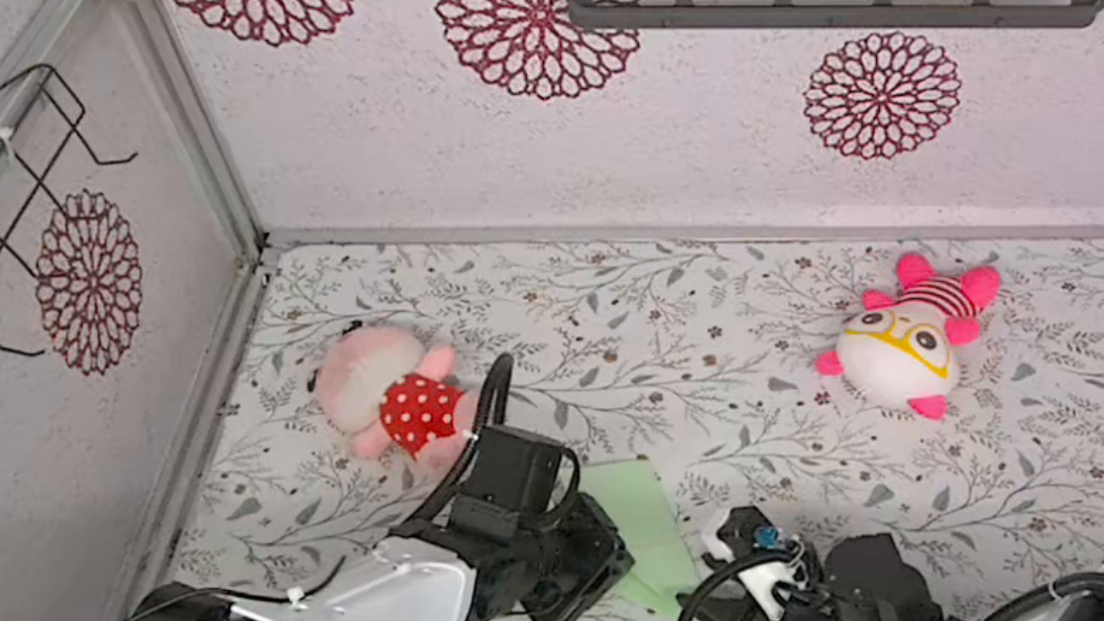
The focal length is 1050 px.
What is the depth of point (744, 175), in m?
1.234
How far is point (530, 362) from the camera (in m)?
1.124
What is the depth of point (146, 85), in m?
1.073
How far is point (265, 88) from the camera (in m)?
1.126
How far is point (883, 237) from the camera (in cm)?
126.1
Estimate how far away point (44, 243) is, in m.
0.910
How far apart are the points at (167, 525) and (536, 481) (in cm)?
48.5
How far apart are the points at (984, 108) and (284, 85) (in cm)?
75.9
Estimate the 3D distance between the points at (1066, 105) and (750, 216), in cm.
37.6
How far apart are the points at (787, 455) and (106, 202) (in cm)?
69.4
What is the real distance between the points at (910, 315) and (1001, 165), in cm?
28.0
